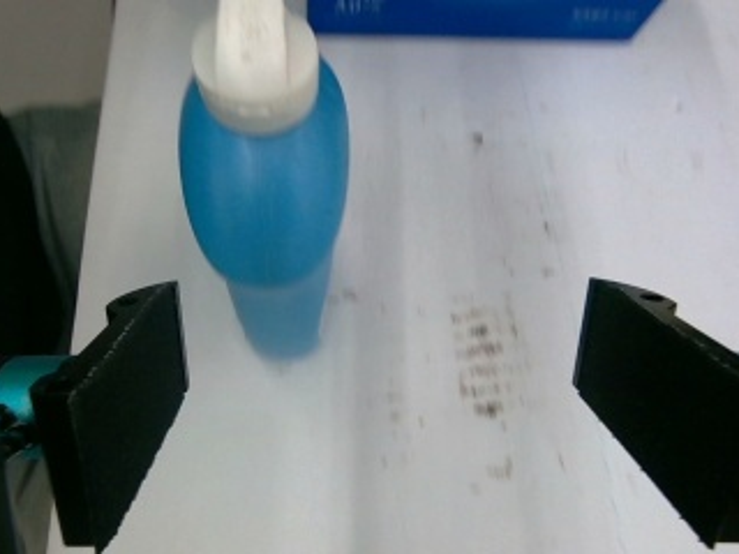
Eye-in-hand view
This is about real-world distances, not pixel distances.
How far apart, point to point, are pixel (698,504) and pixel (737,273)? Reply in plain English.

Going straight from pixel (698,504) to pixel (737,273) covers 32.3 cm.

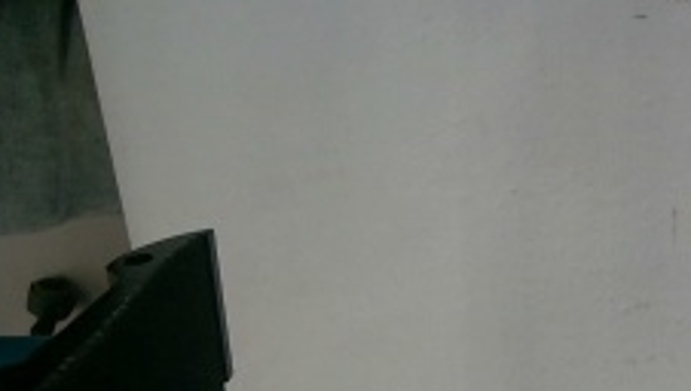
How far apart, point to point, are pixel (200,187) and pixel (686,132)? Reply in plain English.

Going straight from pixel (200,187) to pixel (686,132) covers 20.8 cm.

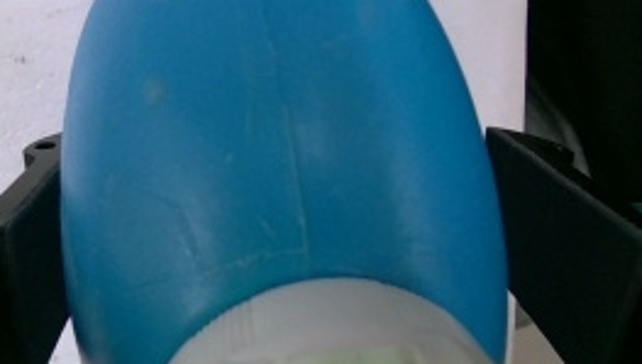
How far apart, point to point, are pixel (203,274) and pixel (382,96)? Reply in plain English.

Going straight from pixel (203,274) to pixel (382,96) covers 3.3 cm.

